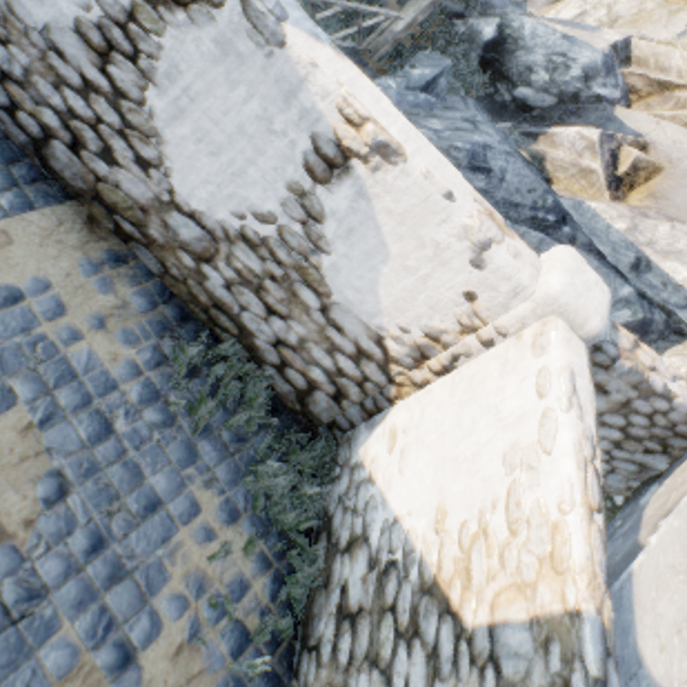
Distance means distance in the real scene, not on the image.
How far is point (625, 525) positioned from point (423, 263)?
3.21 metres

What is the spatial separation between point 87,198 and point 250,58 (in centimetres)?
240

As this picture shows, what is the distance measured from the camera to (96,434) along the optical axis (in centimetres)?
636

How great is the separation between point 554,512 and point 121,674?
3.22 metres

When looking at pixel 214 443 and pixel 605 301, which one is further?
pixel 214 443

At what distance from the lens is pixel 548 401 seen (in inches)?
209

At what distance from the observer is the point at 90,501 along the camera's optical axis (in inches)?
242

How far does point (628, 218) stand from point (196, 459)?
6.50 m

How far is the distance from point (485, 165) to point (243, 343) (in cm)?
375

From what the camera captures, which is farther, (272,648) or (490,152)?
(490,152)

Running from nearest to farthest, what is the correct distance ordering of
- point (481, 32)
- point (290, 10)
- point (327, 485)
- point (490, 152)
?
point (290, 10)
point (327, 485)
point (490, 152)
point (481, 32)

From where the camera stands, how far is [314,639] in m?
6.51

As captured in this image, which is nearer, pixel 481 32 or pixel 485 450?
pixel 485 450

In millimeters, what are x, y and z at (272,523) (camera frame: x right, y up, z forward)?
(-554, -1529, 6995)

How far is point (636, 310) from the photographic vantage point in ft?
27.4

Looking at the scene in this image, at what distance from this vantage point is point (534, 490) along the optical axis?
5112 millimetres

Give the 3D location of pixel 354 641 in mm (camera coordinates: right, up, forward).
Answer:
(159, -2221, 6075)

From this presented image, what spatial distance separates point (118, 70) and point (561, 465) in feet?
15.3

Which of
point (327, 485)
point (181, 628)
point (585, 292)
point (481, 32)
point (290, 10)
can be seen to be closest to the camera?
point (290, 10)

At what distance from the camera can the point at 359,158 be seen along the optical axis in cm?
558

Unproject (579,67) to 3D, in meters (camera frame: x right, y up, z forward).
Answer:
(4.83, 5.67, 13.41)

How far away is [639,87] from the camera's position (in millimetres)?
15145

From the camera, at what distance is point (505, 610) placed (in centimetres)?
493
